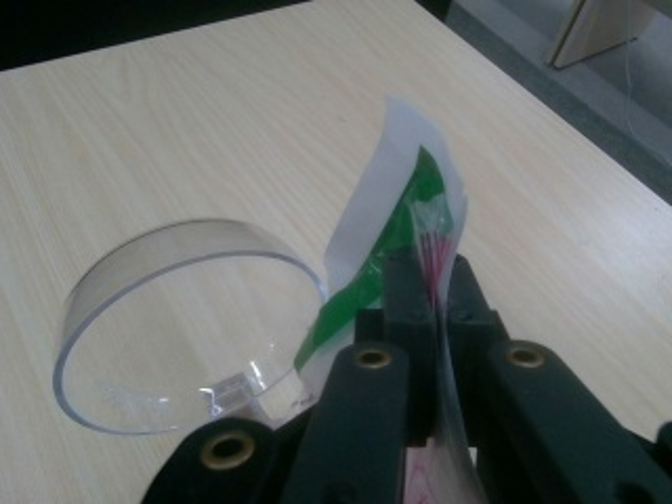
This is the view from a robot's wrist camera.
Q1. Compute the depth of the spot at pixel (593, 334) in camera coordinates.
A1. Maybe 312 mm.

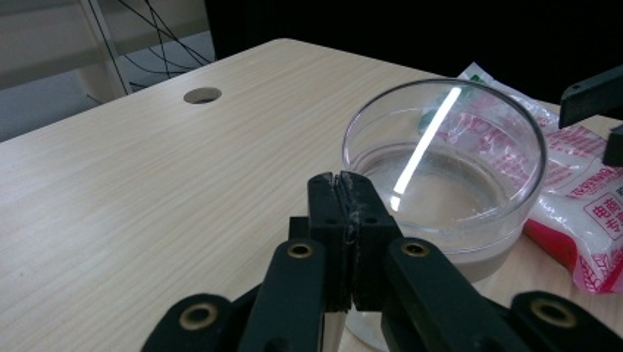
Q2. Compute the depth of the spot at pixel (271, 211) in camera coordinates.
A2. Maybe 259 mm.

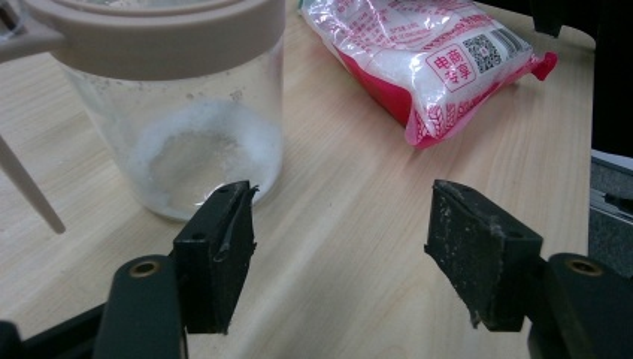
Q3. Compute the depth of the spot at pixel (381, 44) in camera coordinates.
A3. Maybe 197 mm.

